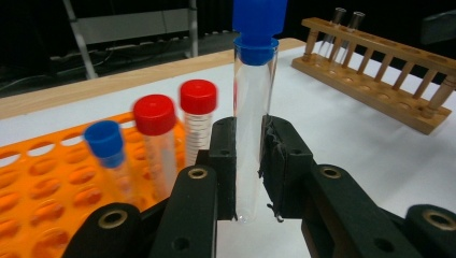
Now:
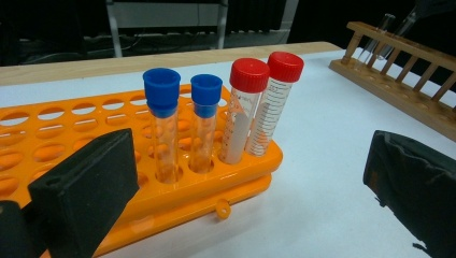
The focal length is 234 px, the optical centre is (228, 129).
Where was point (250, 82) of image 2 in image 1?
[153, 125]
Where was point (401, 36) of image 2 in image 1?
[355, 28]
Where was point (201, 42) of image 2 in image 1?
[176, 48]
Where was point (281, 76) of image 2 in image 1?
[194, 109]
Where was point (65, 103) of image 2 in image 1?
out of view
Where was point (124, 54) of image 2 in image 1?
[96, 70]
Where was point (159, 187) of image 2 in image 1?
hidden
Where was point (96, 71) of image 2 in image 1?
[45, 102]
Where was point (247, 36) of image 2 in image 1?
[222, 36]
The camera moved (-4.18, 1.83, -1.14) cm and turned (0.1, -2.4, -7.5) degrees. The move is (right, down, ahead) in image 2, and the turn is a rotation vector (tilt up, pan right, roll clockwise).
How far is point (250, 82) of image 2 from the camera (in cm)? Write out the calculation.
In image 1: (153, 125)
Lens distortion: small
With the camera's turn undone = (153, 125) rotated by (-0.1, 2.4, 7.5) degrees = (165, 116)
Parallax in x = 165 - 250 = -85 px
Pixels from centre = 165 - 228 = -63 px
Depth = (focal length * move right - pixels from centre * move ahead) / parallax = (234 * (-4.18) - (-63) * (-1.14)) / (-85) = (-978.12 - 71.82) / (-85) = -1049.94 / (-85) = 12.4 cm
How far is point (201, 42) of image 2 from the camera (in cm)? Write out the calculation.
In image 1: (176, 48)
Lens distortion: small
With the camera's turn undone = (176, 48) rotated by (-0.1, 2.4, 7.5) degrees = (197, 44)
Parallax in x = 197 - 201 = -4 px, too small to triangulate
Depth ~ 206.8 cm
